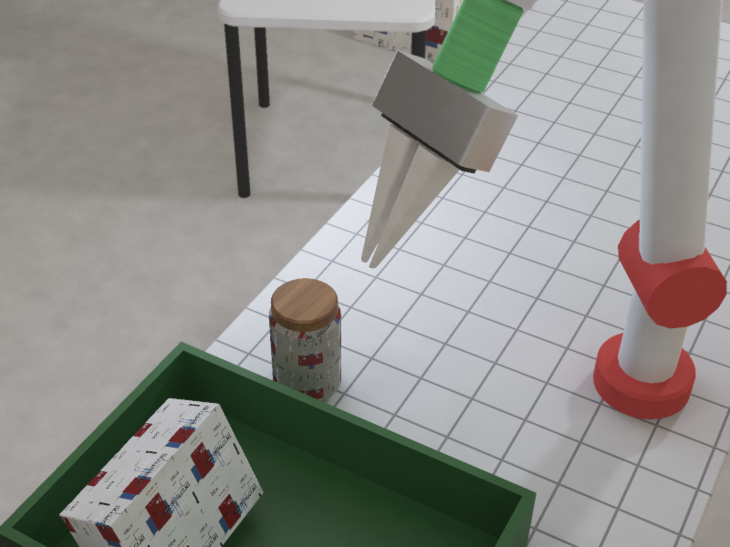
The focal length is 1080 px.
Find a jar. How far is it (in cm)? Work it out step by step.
Position in the image: (306, 337)
Endpoints: (270, 339), (340, 339)
Size in the image = 340 - 270 = 70 px
Physical size ~ 7.0 cm
Distance = focal length * physical size / size in the image = 1080 * 7.0 / 70 = 108.0 cm
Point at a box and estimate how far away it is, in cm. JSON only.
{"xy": [169, 484], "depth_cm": 89.8}
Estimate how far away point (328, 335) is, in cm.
105.5
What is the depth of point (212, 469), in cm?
93.9
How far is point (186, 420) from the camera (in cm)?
93.9
